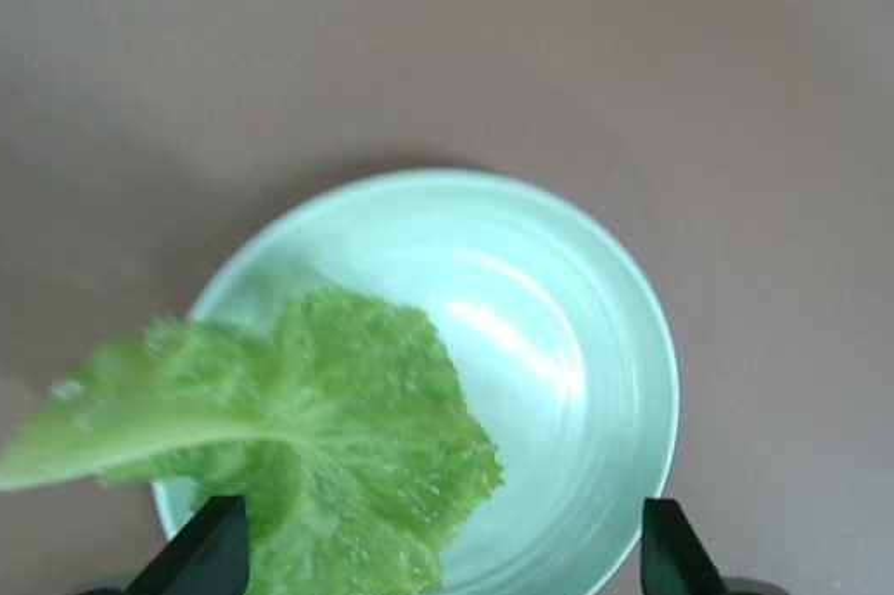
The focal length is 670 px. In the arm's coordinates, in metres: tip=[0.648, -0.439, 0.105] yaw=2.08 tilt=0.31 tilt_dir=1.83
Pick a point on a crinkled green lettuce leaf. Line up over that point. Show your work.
Crinkled green lettuce leaf: pixel (334, 457)
Spot straight below the gripper: (386, 412)
Offset right in the picture ≈ -0.020 m
Offset up in the picture ≈ -0.013 m
Picture right, in the arm's axes = (cos(yaw), sin(yaw)) = (cos(2.08), sin(2.08)) = (-0.487, 0.873)
Picture up, in the arm's axes = (-sin(yaw), cos(yaw)) = (-0.873, -0.487)
Move = offset right · picture right + offset up · picture up = -0.020 · (-0.487, 0.873) + (-0.013) · (-0.873, -0.487) = (0.021, -0.011) m
Goal = tip + move = (0.648, -0.439) + (0.021, -0.011) = (0.669, -0.450) m
Distance to move = √(0.021² + (-0.011)²) = 0.024 m
Lined up to begin with (within 0.02 m)? 0.024 ≥ 0.02, so no
